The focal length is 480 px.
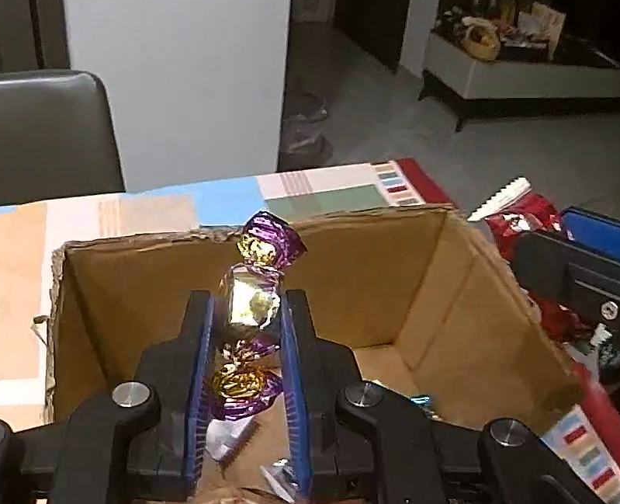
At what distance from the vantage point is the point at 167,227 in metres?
0.46

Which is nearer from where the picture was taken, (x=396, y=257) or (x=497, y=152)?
(x=396, y=257)

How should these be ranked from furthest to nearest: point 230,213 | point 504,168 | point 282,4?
1. point 504,168
2. point 282,4
3. point 230,213

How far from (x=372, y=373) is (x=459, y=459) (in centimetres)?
29.1

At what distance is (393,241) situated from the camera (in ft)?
0.95

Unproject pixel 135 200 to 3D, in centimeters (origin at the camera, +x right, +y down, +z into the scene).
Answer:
(-18.5, -5.2, 48.3)

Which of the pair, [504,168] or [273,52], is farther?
[504,168]

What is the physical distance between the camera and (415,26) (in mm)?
2372

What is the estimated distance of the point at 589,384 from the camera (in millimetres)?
371

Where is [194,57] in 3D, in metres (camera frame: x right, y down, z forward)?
(-0.302, -0.515, 1.164)

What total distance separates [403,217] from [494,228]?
0.453 feet

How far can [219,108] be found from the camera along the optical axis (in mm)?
1301

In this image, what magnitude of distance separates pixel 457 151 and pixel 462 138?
0.13 metres

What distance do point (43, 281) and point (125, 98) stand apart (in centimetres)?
93.8

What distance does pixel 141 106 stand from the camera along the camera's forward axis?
3.948 ft

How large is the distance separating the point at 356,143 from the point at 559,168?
3.401 feet

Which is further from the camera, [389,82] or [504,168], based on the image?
[389,82]

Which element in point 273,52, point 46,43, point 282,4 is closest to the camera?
point 46,43

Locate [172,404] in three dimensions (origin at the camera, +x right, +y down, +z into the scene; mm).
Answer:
(-24, 29, 82)

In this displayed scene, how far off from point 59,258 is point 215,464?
0.554 ft

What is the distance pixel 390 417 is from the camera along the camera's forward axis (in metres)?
0.08

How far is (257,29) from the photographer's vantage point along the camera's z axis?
46.12 inches

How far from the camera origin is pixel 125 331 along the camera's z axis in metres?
0.28
